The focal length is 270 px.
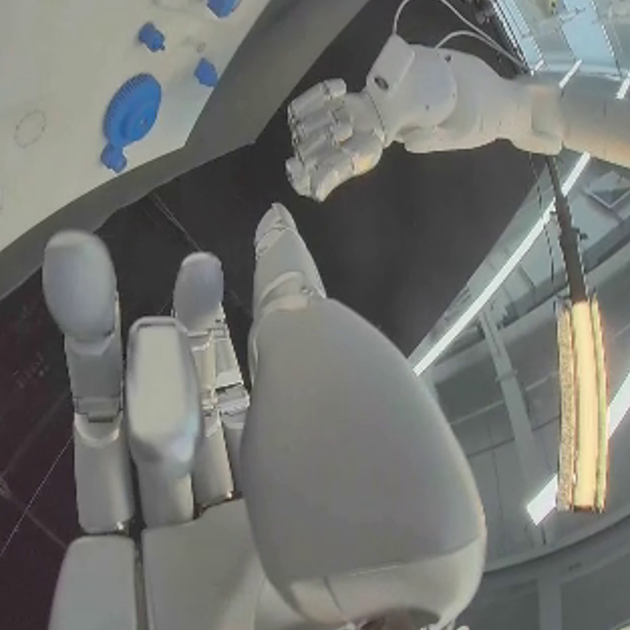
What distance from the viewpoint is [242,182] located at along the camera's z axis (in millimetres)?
933

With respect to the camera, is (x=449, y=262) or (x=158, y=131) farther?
(x=449, y=262)

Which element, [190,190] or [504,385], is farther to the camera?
[504,385]

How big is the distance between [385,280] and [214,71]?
103.2 centimetres

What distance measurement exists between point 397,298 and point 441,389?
2.27m

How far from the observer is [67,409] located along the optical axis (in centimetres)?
47.4

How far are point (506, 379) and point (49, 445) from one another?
114.62 inches

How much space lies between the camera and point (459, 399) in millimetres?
2772

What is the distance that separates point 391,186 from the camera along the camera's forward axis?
103.9cm

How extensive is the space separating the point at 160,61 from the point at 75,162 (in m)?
0.10

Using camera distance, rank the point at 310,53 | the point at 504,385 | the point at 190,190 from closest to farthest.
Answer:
the point at 310,53 → the point at 190,190 → the point at 504,385

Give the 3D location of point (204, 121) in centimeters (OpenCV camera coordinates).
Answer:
(-16.1, -23.9, 35.3)

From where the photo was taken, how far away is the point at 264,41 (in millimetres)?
308

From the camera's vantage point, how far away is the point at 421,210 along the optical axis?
43.18 inches

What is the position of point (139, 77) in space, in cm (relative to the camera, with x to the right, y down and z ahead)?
(-13.9, -16.2, 16.3)

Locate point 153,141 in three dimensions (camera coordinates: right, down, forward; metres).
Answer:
(-0.189, -0.172, 0.267)

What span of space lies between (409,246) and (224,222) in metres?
0.77

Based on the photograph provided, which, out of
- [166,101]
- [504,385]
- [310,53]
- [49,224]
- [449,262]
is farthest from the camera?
[504,385]

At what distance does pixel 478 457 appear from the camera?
230.3 centimetres

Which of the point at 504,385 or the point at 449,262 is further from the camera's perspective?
the point at 504,385

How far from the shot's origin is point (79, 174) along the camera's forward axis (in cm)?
17.4

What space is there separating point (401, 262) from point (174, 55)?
1.10 meters

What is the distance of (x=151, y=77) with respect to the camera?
6.88 inches
